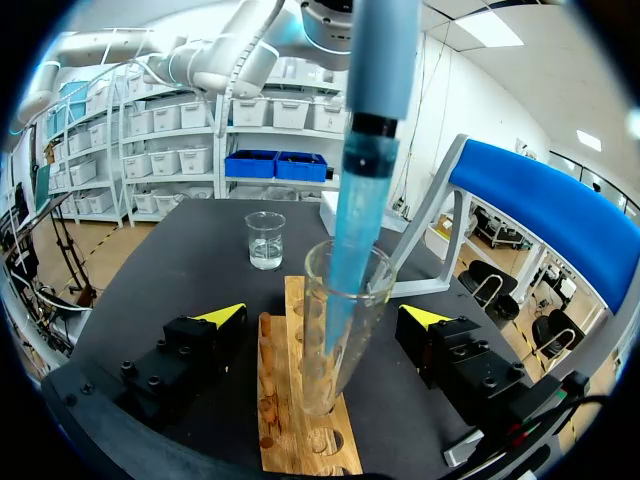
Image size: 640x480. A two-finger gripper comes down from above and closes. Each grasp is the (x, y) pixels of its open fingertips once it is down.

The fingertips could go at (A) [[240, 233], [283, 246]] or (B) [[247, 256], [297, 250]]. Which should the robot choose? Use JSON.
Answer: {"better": "A", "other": "misses"}

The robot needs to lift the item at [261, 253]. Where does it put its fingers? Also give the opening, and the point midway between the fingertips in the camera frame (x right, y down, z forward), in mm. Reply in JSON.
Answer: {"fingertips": [[239, 235], [290, 235]], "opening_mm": 86, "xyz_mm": [-99, 3, 344]}

